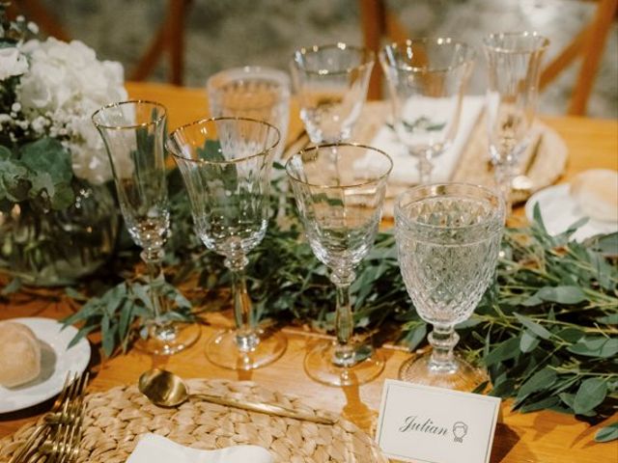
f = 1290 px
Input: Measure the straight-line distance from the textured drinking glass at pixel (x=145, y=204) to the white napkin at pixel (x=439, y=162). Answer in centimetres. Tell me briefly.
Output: Estimated: 39 centimetres.
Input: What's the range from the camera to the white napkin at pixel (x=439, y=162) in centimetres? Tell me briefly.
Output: About 140 centimetres.
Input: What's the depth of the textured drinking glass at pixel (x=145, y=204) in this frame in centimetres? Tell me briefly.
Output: The textured drinking glass at pixel (x=145, y=204) sits about 115 centimetres away.
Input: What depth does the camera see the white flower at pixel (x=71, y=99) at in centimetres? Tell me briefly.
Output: I'd say 119 centimetres.
